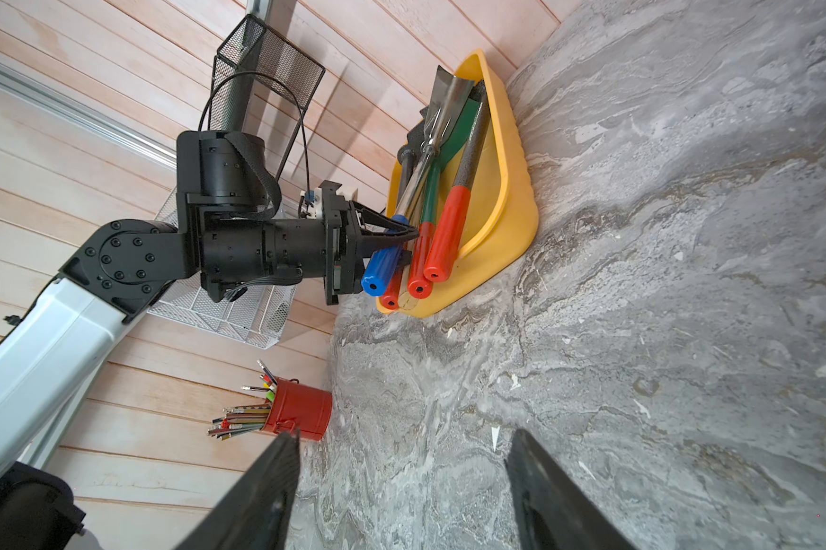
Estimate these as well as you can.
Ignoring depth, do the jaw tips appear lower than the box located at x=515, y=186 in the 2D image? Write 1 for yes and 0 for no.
1
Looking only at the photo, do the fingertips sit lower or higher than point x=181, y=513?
higher
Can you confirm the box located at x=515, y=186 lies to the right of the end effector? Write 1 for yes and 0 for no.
1
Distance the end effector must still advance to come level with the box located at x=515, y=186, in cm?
24.9 cm
